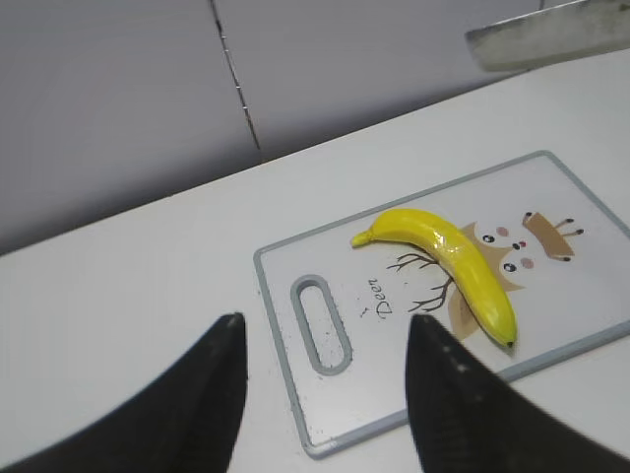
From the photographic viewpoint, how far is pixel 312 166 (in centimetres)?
61.9

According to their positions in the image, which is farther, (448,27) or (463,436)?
(448,27)

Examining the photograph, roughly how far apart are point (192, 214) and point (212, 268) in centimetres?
9.8

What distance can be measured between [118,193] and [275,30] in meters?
0.305

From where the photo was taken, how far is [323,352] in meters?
0.459

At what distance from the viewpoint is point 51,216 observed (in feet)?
2.158

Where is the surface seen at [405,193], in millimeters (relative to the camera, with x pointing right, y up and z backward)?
(100, 33, -552)

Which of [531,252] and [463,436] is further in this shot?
[531,252]

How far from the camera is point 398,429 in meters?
0.405

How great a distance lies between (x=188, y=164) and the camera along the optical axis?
0.657 metres

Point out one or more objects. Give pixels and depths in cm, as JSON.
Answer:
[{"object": "cutting board", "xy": [379, 379], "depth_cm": 42.9}, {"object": "tabletop", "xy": [118, 286], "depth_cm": 58.0}]

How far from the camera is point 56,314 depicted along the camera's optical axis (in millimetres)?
578

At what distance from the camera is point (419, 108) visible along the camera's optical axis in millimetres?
689

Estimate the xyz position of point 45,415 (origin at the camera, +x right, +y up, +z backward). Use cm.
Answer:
(-27.9, -19.8, -50.0)

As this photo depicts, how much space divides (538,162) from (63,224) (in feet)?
2.006

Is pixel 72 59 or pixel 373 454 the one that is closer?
pixel 373 454

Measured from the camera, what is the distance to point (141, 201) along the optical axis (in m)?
0.680

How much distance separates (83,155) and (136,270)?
16.1 centimetres
